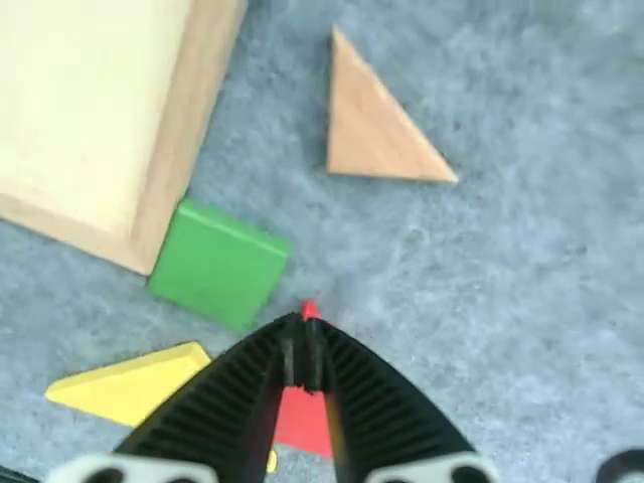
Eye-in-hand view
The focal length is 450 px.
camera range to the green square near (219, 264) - 0.136 metres
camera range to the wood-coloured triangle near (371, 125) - 0.111 metres
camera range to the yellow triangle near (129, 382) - 0.168 metres
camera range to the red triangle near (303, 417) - 0.175 metres
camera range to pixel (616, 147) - 0.118 metres
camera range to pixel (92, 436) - 0.199 metres
